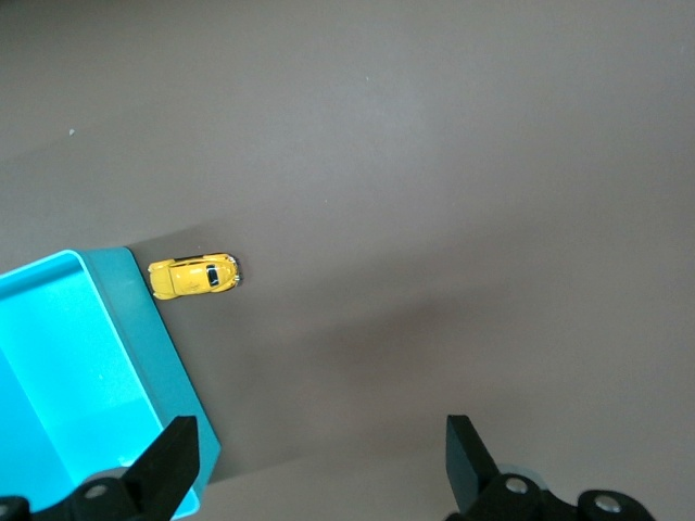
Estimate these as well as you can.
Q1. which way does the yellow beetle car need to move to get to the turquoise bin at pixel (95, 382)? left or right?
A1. left

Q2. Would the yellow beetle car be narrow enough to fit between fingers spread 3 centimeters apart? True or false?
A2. false

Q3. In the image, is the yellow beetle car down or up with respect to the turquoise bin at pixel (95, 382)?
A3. up

